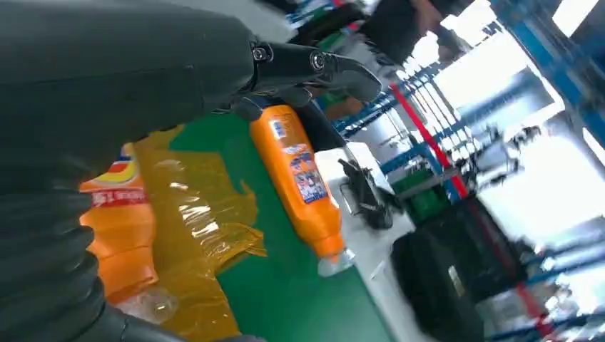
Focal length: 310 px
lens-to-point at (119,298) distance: 8.0 inches
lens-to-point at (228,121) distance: 19.9 inches
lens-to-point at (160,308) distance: 8.5 inches
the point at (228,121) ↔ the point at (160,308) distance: 13.5 inches
